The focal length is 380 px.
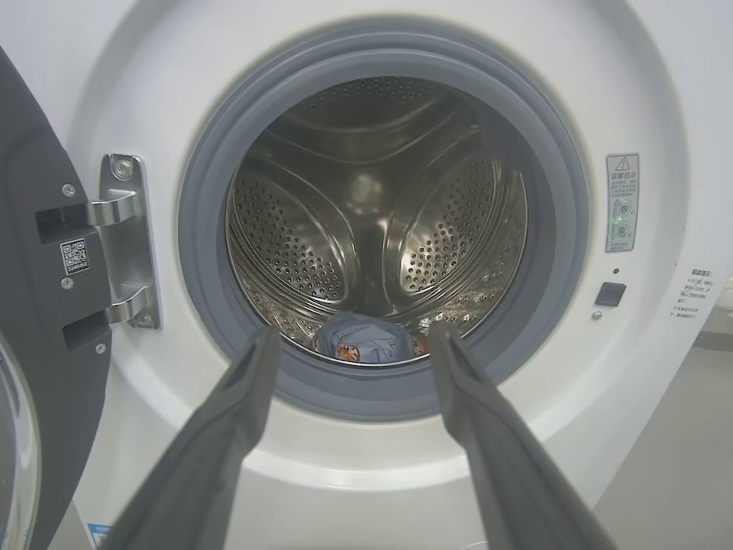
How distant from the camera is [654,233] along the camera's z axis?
30.2cm

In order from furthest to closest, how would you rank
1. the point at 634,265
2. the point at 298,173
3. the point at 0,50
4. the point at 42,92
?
the point at 298,173 → the point at 634,265 → the point at 42,92 → the point at 0,50

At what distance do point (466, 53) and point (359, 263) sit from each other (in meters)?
0.441

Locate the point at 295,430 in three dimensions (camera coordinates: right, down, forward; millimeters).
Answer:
(-70, 153, 370)

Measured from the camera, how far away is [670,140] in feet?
0.863

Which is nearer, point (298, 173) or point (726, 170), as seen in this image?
point (726, 170)

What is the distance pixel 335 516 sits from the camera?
0.404 meters

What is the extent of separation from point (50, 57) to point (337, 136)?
1.243 ft

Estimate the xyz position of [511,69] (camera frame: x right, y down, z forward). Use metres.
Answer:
(0.096, -0.137, 0.245)

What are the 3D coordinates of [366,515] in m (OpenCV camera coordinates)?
(0.000, 0.259, 0.406)

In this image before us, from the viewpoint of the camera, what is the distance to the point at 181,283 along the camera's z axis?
0.965ft

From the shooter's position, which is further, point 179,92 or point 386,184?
point 386,184

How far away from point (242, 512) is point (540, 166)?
434 mm

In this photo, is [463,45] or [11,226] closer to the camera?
[11,226]

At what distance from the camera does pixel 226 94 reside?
241mm

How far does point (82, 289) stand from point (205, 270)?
0.264 ft

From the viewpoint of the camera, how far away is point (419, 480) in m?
0.395

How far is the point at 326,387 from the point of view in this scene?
0.369m

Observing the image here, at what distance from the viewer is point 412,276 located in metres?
0.657

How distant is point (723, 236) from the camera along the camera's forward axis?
0.291 m

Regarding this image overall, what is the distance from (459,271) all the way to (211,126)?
1.621 feet

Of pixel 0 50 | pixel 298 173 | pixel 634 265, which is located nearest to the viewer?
pixel 0 50

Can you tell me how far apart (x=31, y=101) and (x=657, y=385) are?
20.12 inches
